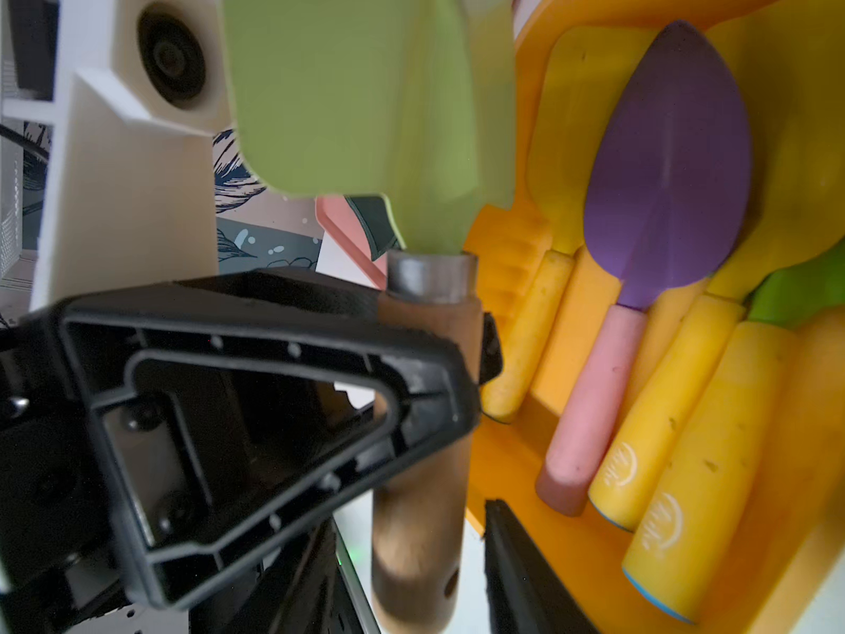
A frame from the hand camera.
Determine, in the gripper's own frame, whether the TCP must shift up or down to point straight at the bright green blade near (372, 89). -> up
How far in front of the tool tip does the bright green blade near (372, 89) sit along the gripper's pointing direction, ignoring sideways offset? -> 8 millimetres
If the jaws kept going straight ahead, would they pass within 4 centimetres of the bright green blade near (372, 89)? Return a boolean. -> false
